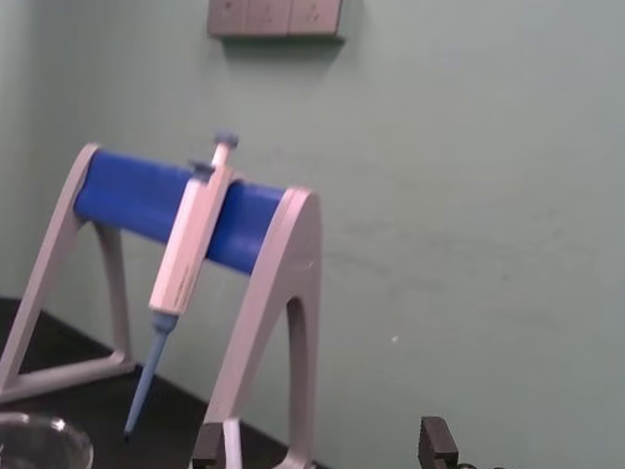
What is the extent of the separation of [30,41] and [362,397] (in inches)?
46.20

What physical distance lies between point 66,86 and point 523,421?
116.4 centimetres

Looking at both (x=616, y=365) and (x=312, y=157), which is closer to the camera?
(x=616, y=365)

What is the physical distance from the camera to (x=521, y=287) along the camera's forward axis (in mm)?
644

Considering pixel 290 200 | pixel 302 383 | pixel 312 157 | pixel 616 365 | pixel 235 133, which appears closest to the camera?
pixel 290 200

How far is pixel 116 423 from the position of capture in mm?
489

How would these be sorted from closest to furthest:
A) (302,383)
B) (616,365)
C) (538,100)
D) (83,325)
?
(302,383), (616,365), (538,100), (83,325)

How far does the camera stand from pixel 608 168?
1.951ft

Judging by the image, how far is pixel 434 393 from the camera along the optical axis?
70.5 cm

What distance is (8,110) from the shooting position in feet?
4.24

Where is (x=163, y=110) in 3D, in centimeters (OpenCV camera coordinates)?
(-29.8, -24.8, 98.1)

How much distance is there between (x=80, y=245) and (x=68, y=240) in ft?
2.28

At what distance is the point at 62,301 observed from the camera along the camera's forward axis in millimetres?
1181

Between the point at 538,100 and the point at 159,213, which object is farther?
the point at 538,100

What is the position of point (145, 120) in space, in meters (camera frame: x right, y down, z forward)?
(-0.343, -0.235, 1.008)

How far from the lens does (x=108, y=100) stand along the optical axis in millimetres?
1068

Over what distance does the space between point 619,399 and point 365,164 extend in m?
0.45

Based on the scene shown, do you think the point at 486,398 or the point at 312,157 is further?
the point at 312,157

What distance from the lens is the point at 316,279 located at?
39.0cm

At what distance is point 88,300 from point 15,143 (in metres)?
0.50

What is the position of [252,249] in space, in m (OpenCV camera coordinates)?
(-0.046, 0.012, 0.373)

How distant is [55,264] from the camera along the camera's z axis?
49.9cm

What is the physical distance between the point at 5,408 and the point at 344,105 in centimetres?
60.2
